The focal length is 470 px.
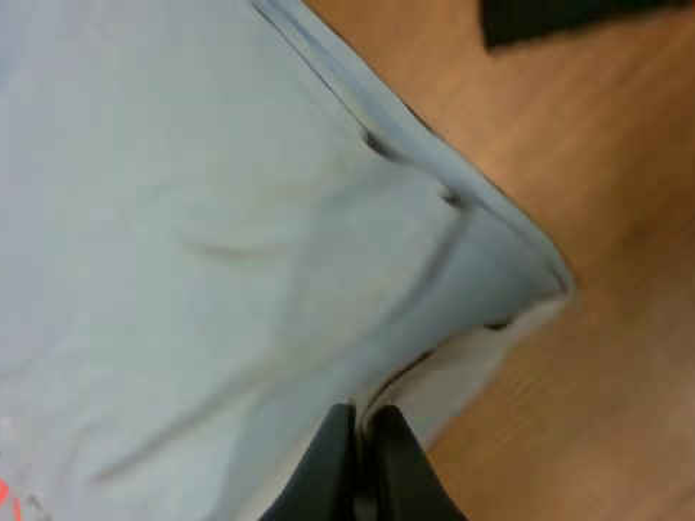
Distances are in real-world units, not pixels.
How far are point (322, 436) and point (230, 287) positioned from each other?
0.677ft

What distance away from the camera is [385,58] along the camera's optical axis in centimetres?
21.6

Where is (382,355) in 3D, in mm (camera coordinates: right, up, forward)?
(19, -50, 246)

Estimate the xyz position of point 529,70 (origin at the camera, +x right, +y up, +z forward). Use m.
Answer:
(0.077, 0.080, 0.194)

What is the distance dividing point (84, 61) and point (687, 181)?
0.320m

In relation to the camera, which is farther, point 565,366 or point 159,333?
point 159,333

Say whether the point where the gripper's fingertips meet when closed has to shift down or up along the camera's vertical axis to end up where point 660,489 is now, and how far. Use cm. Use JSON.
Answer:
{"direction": "down", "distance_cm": 7.0}

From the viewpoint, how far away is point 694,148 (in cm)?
17.7

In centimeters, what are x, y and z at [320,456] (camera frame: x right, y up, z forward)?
(-0.4, -2.9, 7.0)

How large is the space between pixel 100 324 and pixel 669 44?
0.349 meters

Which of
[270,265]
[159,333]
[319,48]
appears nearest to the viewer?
[319,48]

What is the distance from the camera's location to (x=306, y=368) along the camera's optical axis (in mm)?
266

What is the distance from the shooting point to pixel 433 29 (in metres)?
0.206

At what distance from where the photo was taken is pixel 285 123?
0.790 feet

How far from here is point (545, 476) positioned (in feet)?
0.743

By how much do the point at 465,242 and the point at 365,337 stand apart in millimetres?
73

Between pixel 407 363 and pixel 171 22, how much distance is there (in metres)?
0.221

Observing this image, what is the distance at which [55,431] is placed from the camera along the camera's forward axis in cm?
36.2

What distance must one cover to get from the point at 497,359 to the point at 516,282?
0.039 metres

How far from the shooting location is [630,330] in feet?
0.654

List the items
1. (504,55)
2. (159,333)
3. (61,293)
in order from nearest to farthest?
(504,55)
(159,333)
(61,293)

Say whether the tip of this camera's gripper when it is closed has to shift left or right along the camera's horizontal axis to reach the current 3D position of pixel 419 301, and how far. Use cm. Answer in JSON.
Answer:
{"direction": "right", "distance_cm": 3.3}

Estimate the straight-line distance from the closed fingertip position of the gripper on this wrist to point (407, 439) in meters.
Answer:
0.020

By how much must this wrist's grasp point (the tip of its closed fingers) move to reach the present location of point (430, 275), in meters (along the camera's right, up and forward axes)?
(0.038, 0.027, 0.133)

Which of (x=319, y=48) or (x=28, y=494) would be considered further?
(x=28, y=494)

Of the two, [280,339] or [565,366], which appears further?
[280,339]

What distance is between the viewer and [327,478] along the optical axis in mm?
64
